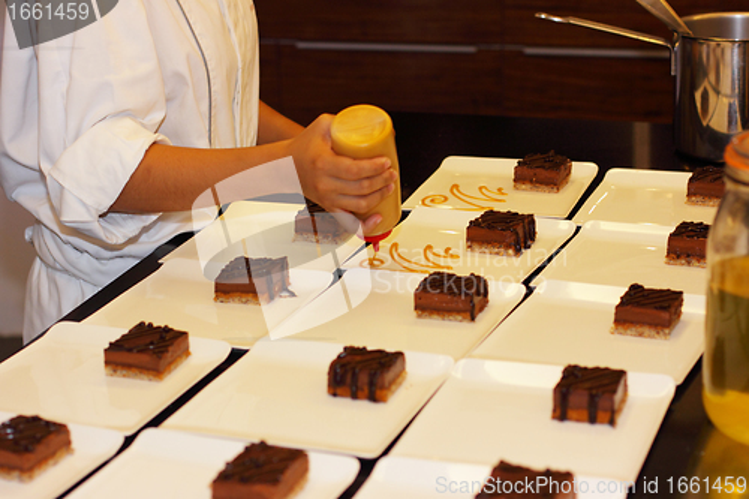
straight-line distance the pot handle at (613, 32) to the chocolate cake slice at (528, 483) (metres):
0.723
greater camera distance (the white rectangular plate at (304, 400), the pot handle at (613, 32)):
pot handle
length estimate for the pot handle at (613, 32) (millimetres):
163
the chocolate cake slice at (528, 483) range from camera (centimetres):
94.7
